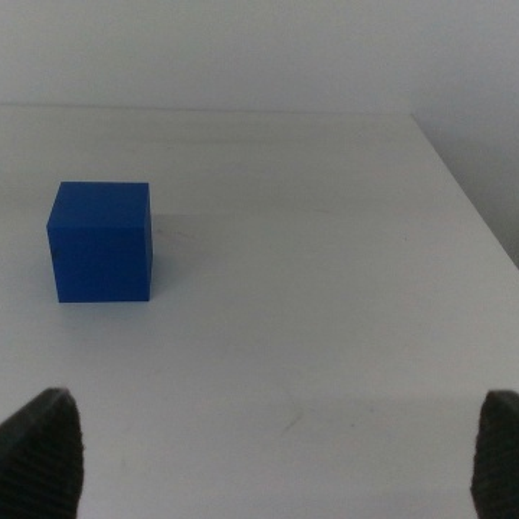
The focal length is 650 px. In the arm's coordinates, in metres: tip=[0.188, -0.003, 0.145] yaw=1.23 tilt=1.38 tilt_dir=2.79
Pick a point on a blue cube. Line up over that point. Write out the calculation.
Blue cube: at (98, 241)
Spot straight below the gripper: below the image
Offset right in the image ≈ -0.085 m
Offset up in the image ≈ 0.225 m
Image right, in the arm's axes = (cos(yaw), sin(yaw)) = (cos(1.23), sin(1.23)) = (0.334, 0.942)
Image up, in the arm's axes = (-sin(yaw), cos(yaw)) = (-0.942, 0.334)
Move = offset right × image right + offset up × image up = -0.085 × (0.334, 0.942) + 0.225 × (-0.942, 0.334) = (-0.240, -0.005) m
New position = tip + move = (0.188, -0.003) + (-0.240, -0.005) = (-0.052, -0.008) m
Length of the move = √((-0.240)² + (-0.005)²) = 0.240 m
Lined up before the move (within 0.02 m)? 0.240 ≥ 0.02, so no
